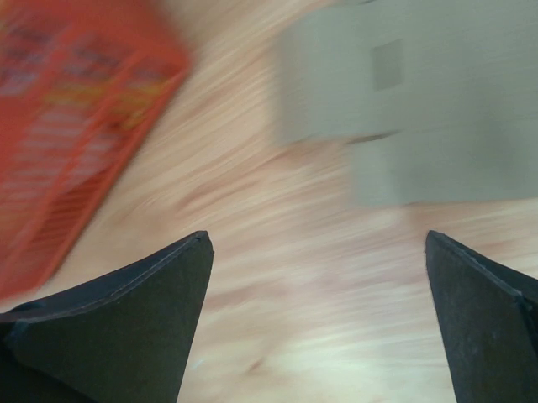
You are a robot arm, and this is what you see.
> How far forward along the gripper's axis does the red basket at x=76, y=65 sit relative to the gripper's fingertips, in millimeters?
151 mm
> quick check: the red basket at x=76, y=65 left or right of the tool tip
Left
